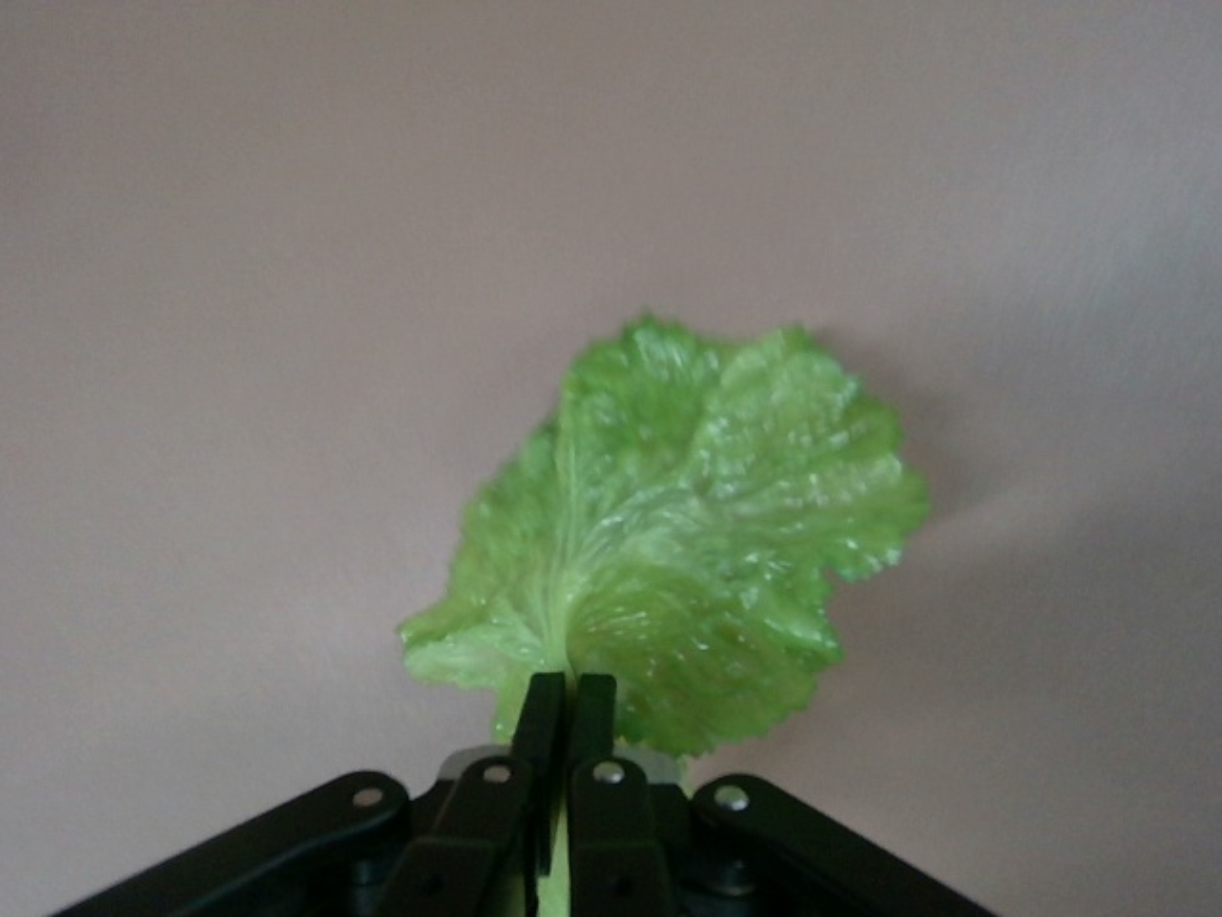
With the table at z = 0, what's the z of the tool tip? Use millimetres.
50 mm
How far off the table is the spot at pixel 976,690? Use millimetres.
0 mm
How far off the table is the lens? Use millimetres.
208 mm
